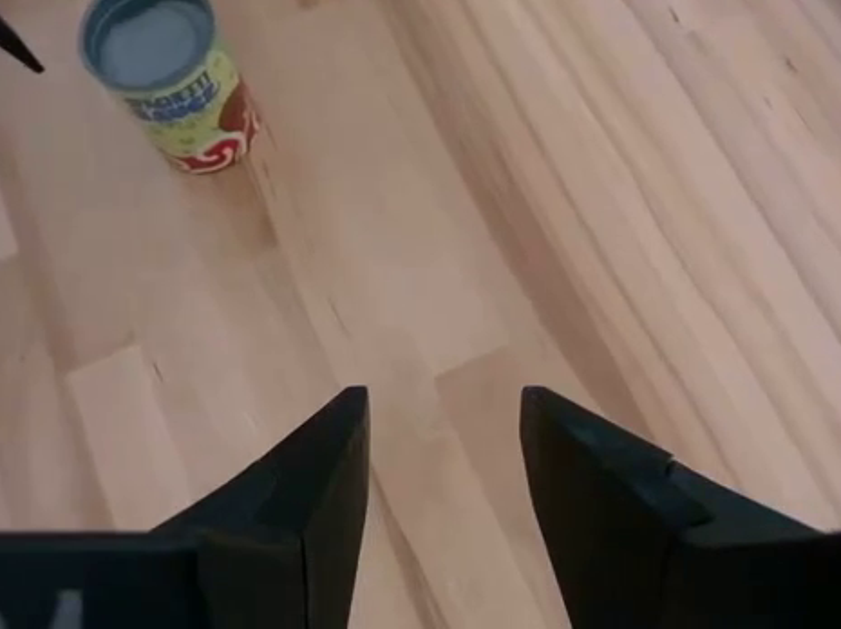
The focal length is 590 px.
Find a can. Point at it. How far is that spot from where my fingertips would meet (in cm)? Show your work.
Where the fingertips would meet: at (453, 408), depth ≈ 10.9 cm
Can: at (154, 56), depth ≈ 27.5 cm
Ahead = object depth - fingertip depth = 27.5 - 10.9 = 16.6 cm
Right of the fingertips ≈ -12.4 cm
Down from the fingertips ≈ -13.7 cm
Distance = √(ahead² + right² + down²) = √(16.6² + (-12.4)² + (-13.7)²) = 24.8 cm
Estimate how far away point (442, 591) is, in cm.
29.0
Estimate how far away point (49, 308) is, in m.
0.329
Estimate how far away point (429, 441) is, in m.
0.307
